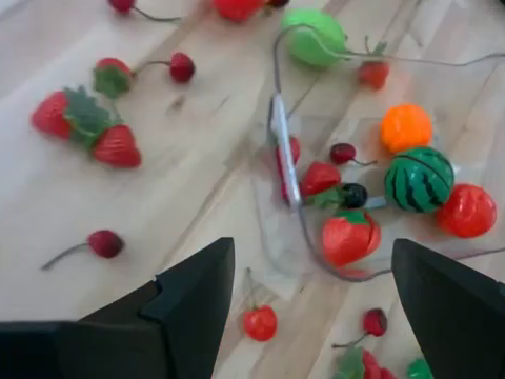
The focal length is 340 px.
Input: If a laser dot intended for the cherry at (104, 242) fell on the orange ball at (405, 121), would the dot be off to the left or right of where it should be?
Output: right
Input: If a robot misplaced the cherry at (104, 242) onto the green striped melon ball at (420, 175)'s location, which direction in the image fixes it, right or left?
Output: left
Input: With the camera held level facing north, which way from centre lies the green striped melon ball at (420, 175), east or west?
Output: east
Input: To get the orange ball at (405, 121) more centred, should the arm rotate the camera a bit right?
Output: yes
